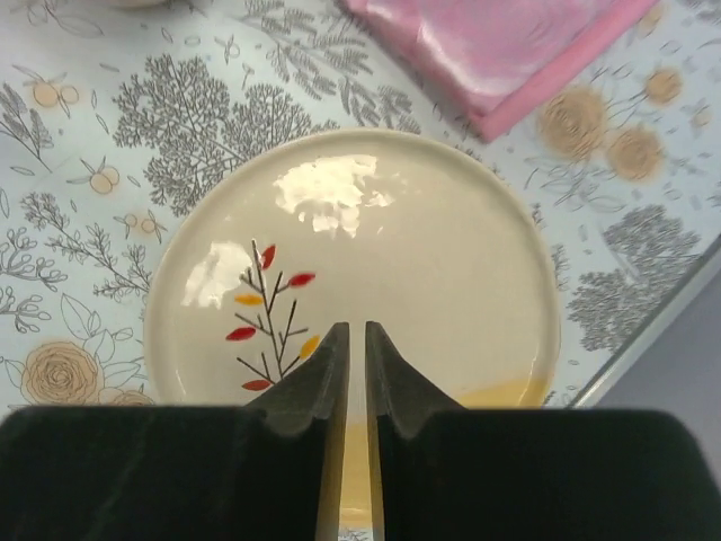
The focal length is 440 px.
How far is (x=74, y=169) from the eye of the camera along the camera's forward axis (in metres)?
0.22

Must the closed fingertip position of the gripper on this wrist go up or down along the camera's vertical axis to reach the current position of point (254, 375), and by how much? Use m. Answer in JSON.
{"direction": "down", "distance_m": 0.034}

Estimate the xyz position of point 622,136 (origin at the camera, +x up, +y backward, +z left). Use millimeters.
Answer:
(76, -241, -144)

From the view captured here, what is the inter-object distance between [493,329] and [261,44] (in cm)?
19.0

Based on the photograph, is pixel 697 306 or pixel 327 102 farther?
pixel 697 306

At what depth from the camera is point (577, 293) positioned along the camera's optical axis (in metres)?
0.25

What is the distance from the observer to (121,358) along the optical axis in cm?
23.2

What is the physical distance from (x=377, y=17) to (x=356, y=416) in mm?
195

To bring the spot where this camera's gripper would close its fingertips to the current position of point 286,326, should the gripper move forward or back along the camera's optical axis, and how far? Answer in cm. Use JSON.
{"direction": "forward", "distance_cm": 8.0}

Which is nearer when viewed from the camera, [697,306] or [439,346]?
[439,346]

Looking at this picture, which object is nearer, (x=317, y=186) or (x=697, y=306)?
(x=317, y=186)

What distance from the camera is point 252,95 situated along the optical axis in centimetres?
22.0

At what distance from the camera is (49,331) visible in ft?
0.74

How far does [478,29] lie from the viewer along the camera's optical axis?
0.20 meters

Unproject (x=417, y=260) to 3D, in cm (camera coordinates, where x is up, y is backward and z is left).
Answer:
(0.8, -23.1, -2.9)

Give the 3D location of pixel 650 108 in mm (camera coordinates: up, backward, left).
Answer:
(91, -240, -159)

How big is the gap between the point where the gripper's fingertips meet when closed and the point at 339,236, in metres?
0.09

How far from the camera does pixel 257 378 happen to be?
233 mm

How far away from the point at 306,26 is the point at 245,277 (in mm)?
129

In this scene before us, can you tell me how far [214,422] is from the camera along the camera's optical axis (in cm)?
4.0

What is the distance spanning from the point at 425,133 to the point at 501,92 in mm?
44

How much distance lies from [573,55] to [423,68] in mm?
72

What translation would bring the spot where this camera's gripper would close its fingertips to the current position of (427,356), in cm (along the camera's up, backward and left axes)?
(-2.5, -9.0, -3.7)

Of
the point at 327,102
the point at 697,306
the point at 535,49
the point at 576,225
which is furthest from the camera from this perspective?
the point at 697,306

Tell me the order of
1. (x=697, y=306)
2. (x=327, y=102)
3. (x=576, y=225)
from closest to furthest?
(x=327, y=102), (x=576, y=225), (x=697, y=306)

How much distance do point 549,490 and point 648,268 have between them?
0.27 meters

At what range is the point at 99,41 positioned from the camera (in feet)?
0.69
